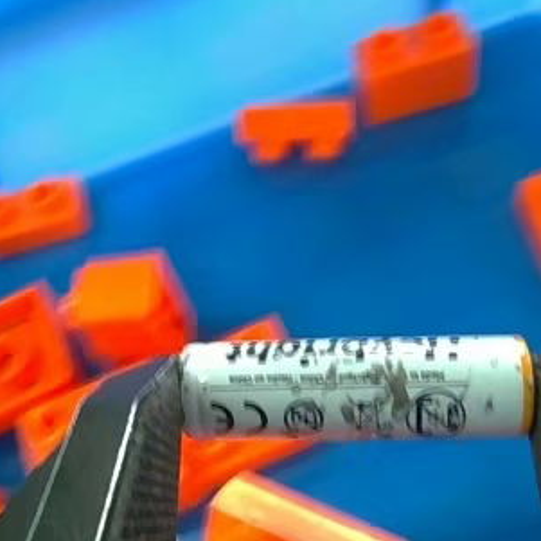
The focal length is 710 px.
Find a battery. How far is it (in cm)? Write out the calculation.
Pixel: (354, 394)
Endpoints: (182, 392), (533, 384)
Span in the image = √((533 − 182)² + (392 − 384)²) = 351 px
Real span ≈ 4.8 cm
Distance from the camera = focal length × real span / span in the image = 710 × 4.8 / 351 = 9.7 cm
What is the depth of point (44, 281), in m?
0.201
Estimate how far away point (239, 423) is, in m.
0.098
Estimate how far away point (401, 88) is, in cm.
19.6
